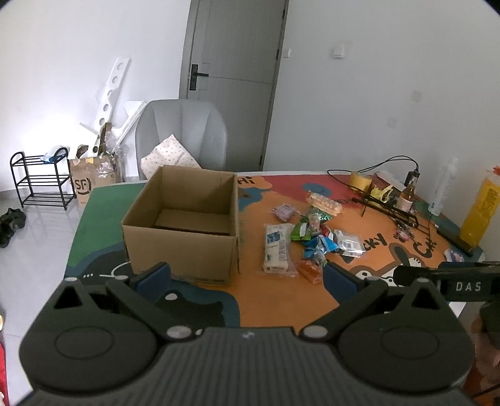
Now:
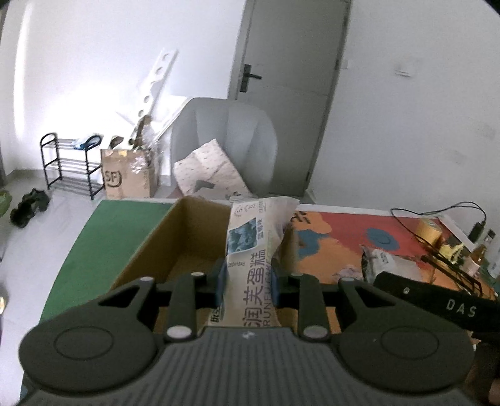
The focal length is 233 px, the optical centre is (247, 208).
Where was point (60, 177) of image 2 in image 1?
[31, 194]
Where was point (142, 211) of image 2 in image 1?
[127, 190]
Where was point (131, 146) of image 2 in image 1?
[96, 153]
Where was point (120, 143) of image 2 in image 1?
[85, 151]
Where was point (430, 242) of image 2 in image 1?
[362, 189]
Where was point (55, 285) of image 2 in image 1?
[74, 244]
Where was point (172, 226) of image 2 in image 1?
[157, 184]
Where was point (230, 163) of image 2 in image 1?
[187, 153]
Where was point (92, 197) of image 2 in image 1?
[65, 208]
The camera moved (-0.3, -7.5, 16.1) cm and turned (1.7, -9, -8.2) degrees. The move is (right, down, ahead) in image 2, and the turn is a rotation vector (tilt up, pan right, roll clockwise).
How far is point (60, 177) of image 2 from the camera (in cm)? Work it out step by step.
Same point in image 1: (31, 194)
Lens distortion: too large to triangulate
Depth ≈ 171.1 cm
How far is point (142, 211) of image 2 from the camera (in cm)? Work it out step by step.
Same point in image 1: (127, 190)
Lens distortion: too large to triangulate
Depth ≈ 43.1 cm
